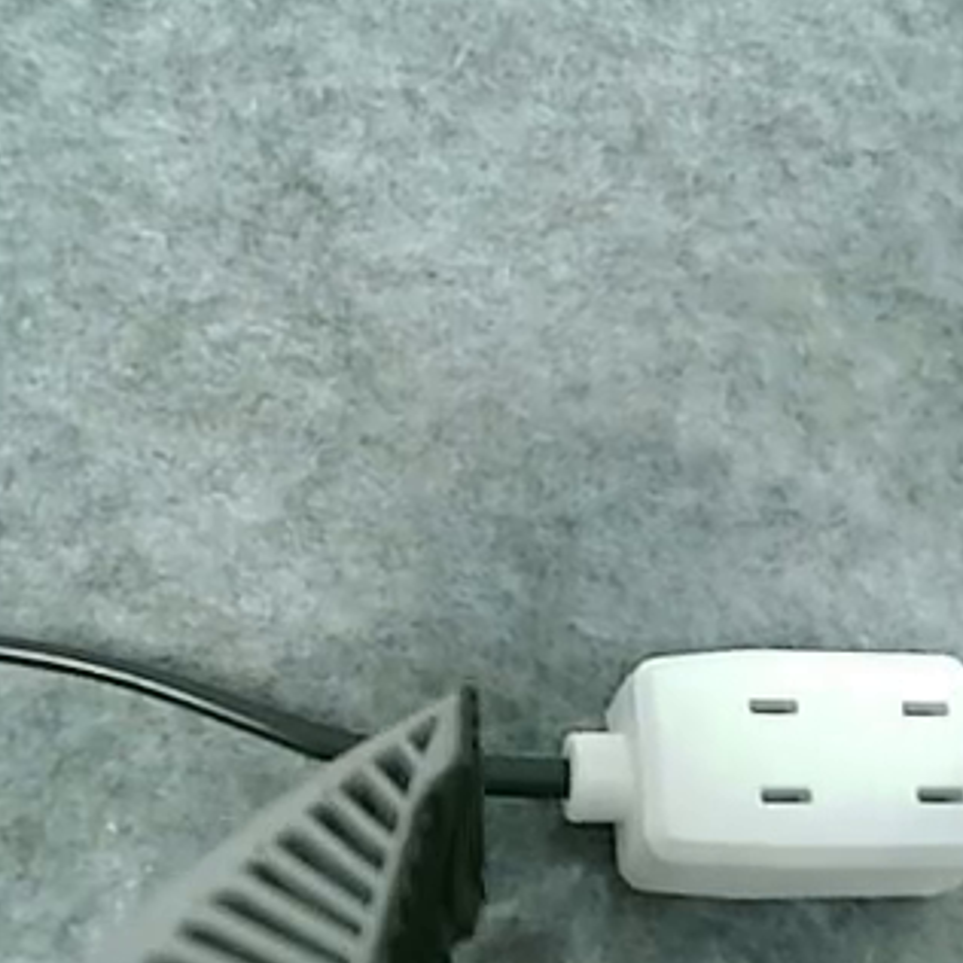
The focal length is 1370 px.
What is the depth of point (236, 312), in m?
0.209
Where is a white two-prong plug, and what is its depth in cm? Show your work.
Location: (757, 775)
Edges: (784, 653), (784, 897)
Span in pixels = 897 − 653 = 244 px
Physical span ≈ 3.2 cm
Distance = focal length × physical span / span in pixels = 1370 × 3.2 / 244 = 18.0 cm
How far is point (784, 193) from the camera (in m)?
0.252
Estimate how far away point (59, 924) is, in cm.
16.4
